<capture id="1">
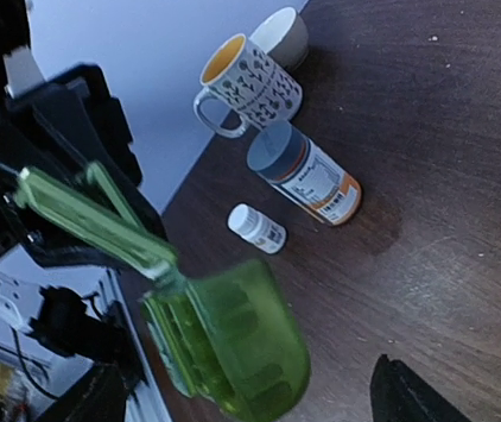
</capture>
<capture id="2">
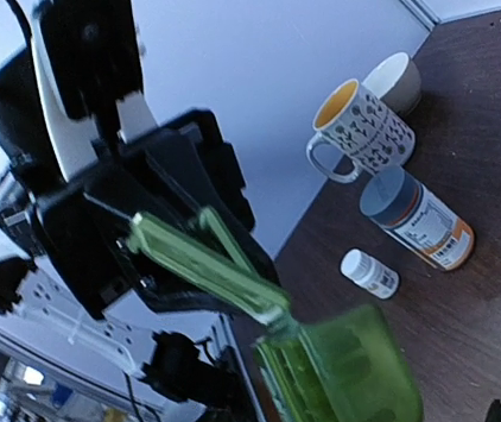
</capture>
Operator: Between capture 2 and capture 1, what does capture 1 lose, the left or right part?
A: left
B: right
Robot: A: left
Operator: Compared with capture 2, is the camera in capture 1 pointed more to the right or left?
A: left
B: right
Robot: B: right
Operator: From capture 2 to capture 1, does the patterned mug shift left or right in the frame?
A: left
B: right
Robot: A: left
